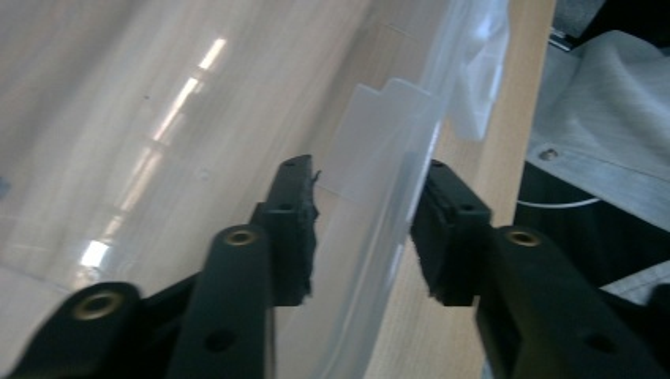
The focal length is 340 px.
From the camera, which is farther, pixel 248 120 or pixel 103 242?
pixel 248 120

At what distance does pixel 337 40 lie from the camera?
212 mm

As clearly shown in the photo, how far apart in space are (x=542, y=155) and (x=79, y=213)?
10.64 inches

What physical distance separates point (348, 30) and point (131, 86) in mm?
129

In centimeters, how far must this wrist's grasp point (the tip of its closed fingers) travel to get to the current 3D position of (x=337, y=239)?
6.7

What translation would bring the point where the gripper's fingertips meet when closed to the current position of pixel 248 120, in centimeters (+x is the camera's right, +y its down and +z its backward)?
(-5.6, -4.5, -7.2)

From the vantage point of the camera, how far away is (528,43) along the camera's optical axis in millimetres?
243

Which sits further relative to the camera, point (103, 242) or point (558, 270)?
point (103, 242)

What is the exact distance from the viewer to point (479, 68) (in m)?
0.15

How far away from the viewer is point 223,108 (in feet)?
0.61

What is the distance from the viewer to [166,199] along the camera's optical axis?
0.17 metres

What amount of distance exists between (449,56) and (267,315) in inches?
3.22

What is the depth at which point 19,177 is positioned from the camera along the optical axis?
0.16 m

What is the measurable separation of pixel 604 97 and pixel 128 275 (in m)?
0.31

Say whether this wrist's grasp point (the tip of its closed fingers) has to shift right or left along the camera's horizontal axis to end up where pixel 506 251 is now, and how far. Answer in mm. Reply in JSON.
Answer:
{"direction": "right", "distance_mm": 24}

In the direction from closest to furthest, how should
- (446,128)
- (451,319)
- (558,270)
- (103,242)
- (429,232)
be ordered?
(558,270), (429,232), (103,242), (451,319), (446,128)

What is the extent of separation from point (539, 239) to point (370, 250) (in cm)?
3.7

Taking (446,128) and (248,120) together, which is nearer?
(248,120)

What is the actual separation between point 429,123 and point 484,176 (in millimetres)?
136

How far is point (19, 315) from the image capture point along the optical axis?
0.14 meters

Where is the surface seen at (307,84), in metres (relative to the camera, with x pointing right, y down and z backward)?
(-0.016, -0.061, -0.199)

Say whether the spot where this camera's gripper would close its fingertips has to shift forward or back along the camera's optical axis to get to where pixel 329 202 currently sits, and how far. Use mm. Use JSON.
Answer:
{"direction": "forward", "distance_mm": 69}

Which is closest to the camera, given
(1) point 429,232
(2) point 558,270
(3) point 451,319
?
(2) point 558,270

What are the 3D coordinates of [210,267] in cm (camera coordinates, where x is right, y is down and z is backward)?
(-2.3, 1.5, -6.4)

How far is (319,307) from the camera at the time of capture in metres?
0.17

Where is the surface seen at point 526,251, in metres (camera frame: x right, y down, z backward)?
(0.038, 0.012, -0.067)

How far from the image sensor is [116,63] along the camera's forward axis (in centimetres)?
18.1
